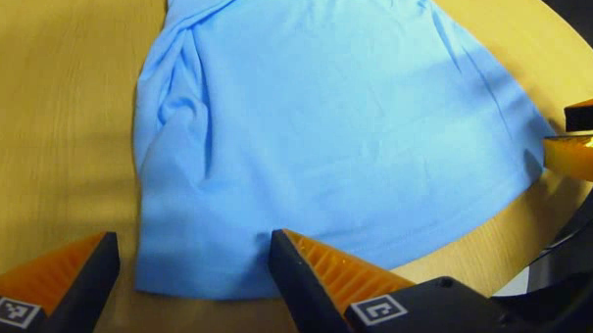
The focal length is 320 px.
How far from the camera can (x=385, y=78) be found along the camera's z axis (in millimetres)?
224

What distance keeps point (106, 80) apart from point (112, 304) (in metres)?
0.17

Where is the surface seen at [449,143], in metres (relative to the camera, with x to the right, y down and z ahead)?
(0.111, -0.011, 0.206)

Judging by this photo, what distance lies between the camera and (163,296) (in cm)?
13.4

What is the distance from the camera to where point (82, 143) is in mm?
160

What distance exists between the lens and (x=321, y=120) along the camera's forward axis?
0.20 meters

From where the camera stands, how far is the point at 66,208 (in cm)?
13.9

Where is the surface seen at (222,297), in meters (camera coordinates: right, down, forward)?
(-0.029, 0.074, 0.140)

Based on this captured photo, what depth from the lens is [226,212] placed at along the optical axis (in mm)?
158

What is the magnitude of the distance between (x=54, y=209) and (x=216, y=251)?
0.10 m

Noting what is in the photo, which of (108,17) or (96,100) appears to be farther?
(108,17)

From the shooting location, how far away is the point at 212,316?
13.5 cm

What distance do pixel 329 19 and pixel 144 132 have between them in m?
0.20

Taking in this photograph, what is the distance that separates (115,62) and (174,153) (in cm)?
11.4

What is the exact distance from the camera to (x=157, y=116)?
177 millimetres

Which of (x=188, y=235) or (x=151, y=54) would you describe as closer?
(x=188, y=235)

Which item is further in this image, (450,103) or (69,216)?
(450,103)

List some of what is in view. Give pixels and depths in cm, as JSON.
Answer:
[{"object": "light blue shirt", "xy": [312, 132], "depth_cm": 19.3}]
